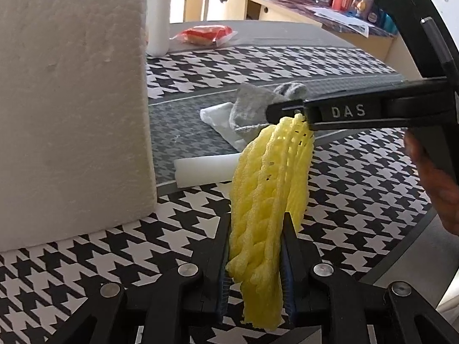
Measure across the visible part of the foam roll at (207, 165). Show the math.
Physical span ≈ 2.1 cm
Opposite edges: (207, 155), (209, 183)
Span in pixels = √((209 - 207)² + (183 - 155)²) = 28 px
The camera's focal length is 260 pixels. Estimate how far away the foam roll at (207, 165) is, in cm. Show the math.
Depth = focal length · physical span / span in pixels = 260 · 2.1 / 28 = 19.5 cm
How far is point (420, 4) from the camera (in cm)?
9.2
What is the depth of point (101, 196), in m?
0.118
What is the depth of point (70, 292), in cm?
10.2
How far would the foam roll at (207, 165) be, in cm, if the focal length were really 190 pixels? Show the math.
Depth = focal length · physical span / span in pixels = 190 · 2.1 / 28 = 14.2 cm
